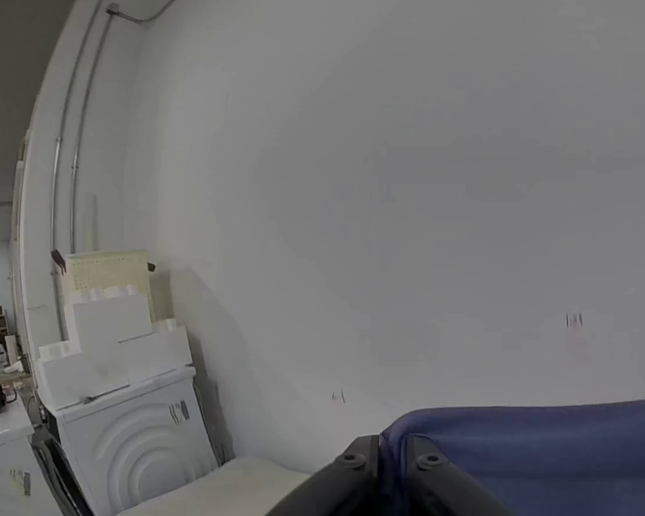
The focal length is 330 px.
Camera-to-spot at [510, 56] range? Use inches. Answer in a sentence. It's 24.0 inches away.
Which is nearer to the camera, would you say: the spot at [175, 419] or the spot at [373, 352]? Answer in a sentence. The spot at [373, 352] is the nearer one.
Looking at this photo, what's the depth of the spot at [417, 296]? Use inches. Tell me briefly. Approximately 30.0 inches.
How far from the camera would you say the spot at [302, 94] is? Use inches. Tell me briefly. About 38.7 inches from the camera.
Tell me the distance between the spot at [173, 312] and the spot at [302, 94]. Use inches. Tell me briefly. About 43.8 inches apart.
